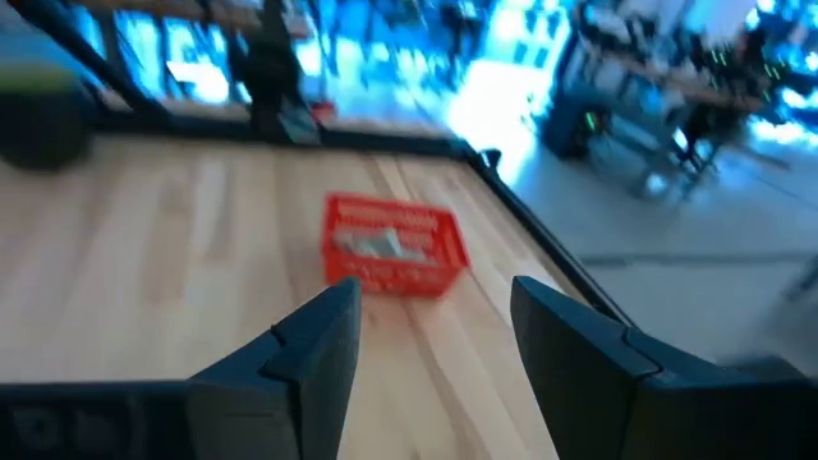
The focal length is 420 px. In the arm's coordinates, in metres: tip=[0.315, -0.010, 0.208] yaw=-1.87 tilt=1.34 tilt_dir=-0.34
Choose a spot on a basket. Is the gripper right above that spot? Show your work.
Basket: pixel (407, 279)
Going straight down, the gripper lands: below the picture
Offset right in the picture ≈ 0.026 m
Offset up in the picture ≈ 0.237 m
Picture right, in the arm's axes = (cos(yaw), sin(yaw)) = (cos(-1.87), sin(-1.87)) = (-0.295, -0.956)
Picture up, in the arm's axes = (-sin(yaw), cos(yaw)) = (0.956, -0.295)
Move = offset right * picture right + offset up * picture up = 0.026 * (-0.295, -0.956) + 0.237 * (0.956, -0.295) = (0.219, -0.095) m
New position = tip + move = (0.315, -0.010) + (0.219, -0.095) = (0.534, -0.105) m
Length of the move = sqrt(0.219^2 + (-0.095)^2) = 0.239 m
Lined up (within 0.02 m)? 0.239 >= 0.02, so no
